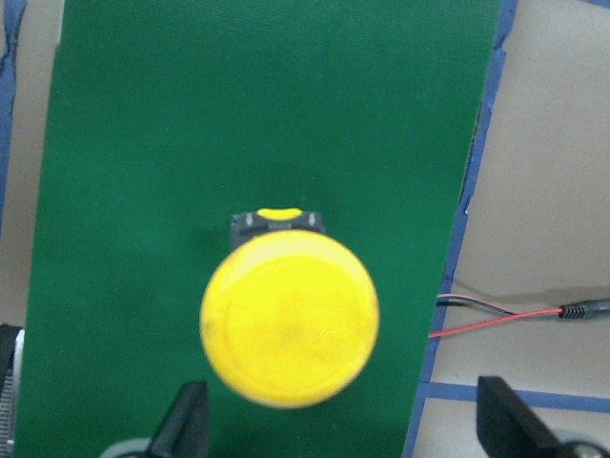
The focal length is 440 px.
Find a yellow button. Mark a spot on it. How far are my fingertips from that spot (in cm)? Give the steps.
Where the fingertips would meet: at (339, 388), depth ≈ 16.0 cm
Yellow button: at (291, 310), depth ≈ 12.1 cm
Ahead = object depth - fingertip depth = 12.1 - 16.0 = -3.9 cm
Right of the fingertips ≈ -1.6 cm
Down from the fingertips ≈ -3.5 cm
Distance = √(ahead² + right² + down²) = √((-3.9)² + (-1.6)² + (-3.5)²) = 5.5 cm
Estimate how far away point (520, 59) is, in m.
0.239
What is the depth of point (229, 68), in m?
0.152
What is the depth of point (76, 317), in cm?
15.6
